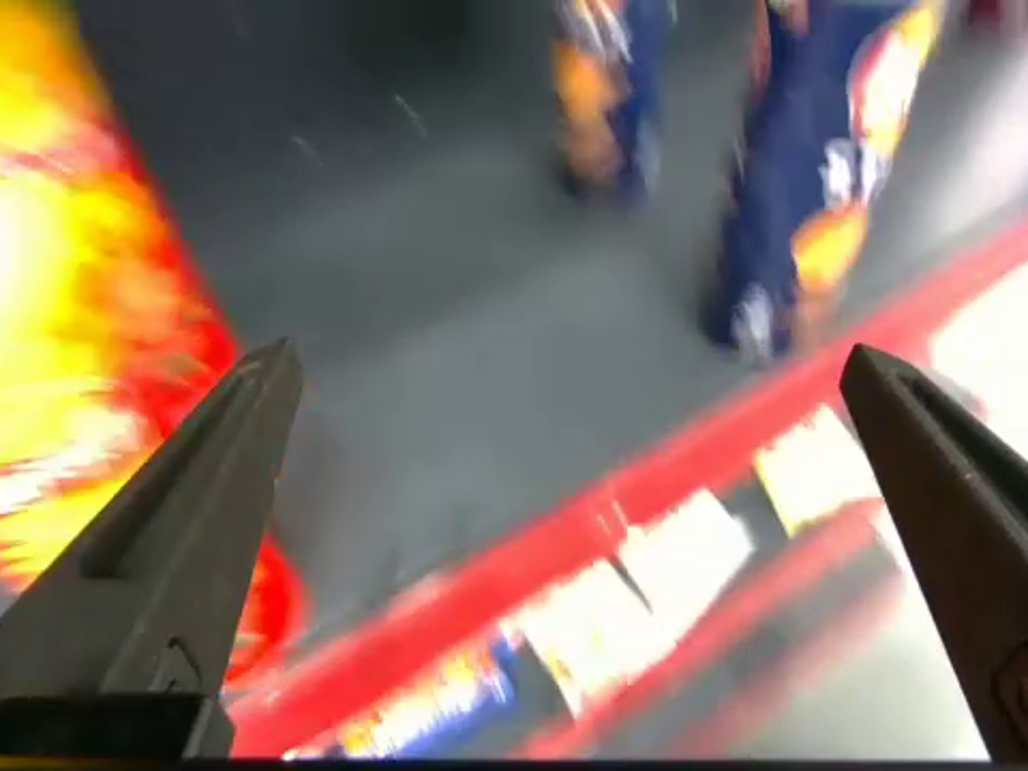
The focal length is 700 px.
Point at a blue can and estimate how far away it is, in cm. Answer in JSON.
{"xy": [840, 50], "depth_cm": 26.5}
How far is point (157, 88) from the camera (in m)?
0.398
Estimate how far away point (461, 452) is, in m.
0.359
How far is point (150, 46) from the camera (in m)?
0.393
